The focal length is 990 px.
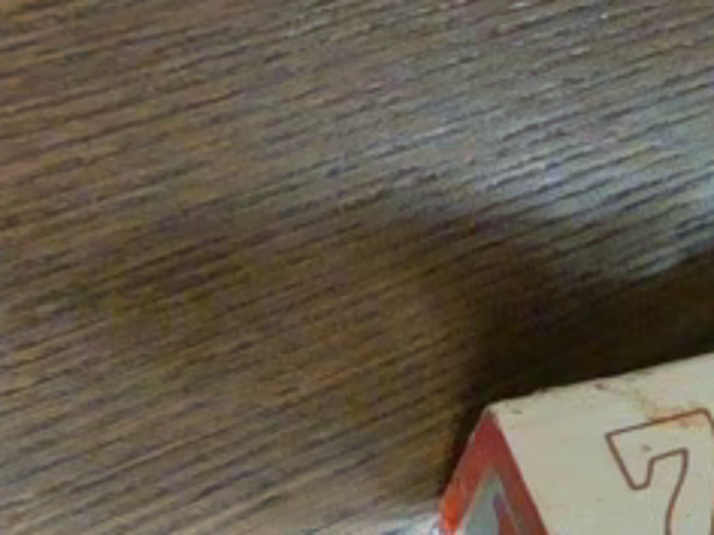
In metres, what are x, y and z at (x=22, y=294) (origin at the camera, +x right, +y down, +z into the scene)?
(-0.029, 0.003, 0.090)

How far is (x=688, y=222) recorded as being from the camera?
113mm

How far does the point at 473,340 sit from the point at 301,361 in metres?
0.020

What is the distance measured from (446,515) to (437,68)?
0.051 m

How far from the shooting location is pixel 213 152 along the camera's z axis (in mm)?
91

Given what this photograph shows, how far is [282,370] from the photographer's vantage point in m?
0.102

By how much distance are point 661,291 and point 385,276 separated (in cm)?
3.6

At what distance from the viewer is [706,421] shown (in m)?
0.096

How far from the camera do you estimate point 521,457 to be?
0.303ft

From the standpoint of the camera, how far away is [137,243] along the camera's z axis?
0.302 ft

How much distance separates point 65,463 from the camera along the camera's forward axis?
9.8 cm

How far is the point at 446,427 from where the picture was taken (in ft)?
0.366

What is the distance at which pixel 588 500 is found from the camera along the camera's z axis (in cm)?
9.0

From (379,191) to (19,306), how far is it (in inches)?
1.36

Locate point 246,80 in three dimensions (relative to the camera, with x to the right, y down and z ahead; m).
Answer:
(-0.009, -0.017, 0.090)

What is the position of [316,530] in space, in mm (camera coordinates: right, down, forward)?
(-4, 30, 111)

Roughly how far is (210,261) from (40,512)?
3.0 centimetres
